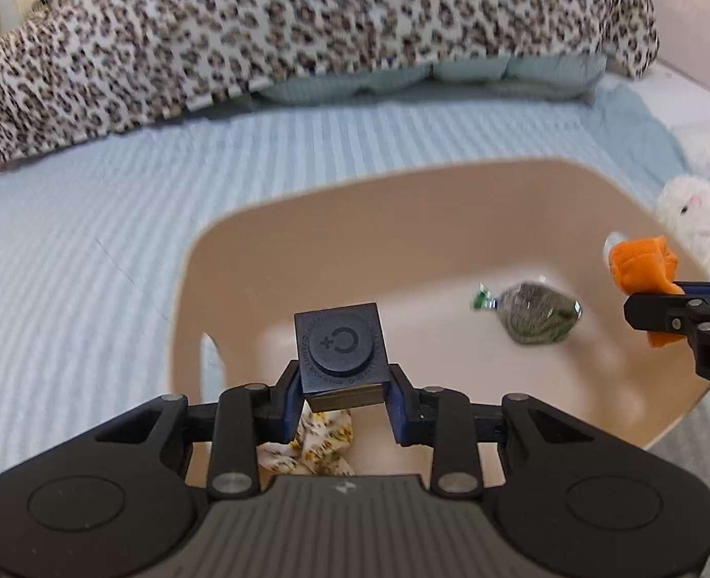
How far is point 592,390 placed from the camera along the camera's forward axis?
0.810ft

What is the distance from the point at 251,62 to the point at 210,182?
0.217 m

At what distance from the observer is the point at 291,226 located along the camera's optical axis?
0.237m

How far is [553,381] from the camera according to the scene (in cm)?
25.8

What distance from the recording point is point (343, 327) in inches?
4.67

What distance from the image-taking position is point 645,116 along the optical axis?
19.51 inches

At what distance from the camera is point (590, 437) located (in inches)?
2.70

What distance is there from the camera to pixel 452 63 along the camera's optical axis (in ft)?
1.857

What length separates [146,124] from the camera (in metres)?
0.527

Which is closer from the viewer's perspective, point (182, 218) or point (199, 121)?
point (182, 218)

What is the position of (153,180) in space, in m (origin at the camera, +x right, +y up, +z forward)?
(-0.261, 0.140, 0.436)

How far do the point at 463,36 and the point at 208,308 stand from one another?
0.553m

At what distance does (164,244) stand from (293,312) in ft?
0.558

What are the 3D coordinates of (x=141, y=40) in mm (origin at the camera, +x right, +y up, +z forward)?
(-319, 371, 421)

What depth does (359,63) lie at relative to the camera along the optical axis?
1.674 ft

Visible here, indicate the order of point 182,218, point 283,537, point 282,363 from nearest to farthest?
point 283,537 → point 282,363 → point 182,218

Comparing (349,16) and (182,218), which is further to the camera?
(349,16)

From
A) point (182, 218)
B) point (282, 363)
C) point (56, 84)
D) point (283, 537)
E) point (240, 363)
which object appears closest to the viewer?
point (283, 537)

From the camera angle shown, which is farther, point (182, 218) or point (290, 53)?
point (290, 53)

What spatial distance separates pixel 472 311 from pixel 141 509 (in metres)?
0.287

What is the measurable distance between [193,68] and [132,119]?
13.6 centimetres

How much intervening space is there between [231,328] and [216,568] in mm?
205

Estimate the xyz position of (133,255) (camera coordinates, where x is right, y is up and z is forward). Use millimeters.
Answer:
(-222, 32, 339)
